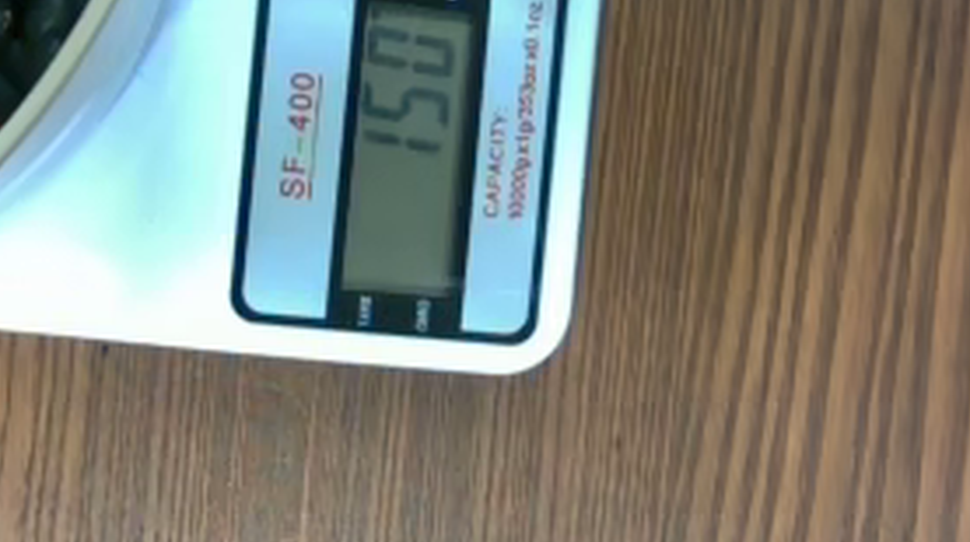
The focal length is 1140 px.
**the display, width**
1.9 cm.

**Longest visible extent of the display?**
5.1 cm.

